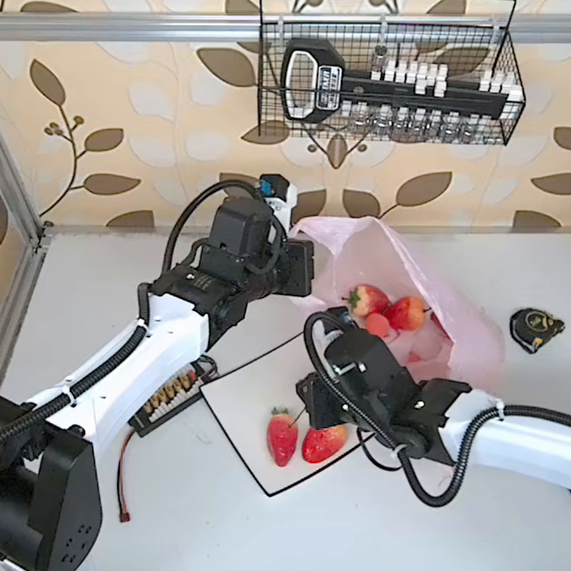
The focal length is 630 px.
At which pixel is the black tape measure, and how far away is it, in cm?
(531, 327), 104.5 cm
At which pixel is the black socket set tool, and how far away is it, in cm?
(316, 80), 85.6 cm
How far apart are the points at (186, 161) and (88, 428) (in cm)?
75.1
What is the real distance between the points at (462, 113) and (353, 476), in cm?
53.9
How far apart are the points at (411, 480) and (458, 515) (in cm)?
32.1
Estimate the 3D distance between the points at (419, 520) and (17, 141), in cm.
91.3
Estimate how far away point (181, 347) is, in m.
0.585
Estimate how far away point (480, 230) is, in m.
1.242
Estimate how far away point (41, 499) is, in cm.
46.1
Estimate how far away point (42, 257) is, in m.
1.212
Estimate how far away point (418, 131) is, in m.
0.900
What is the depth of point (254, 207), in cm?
66.2
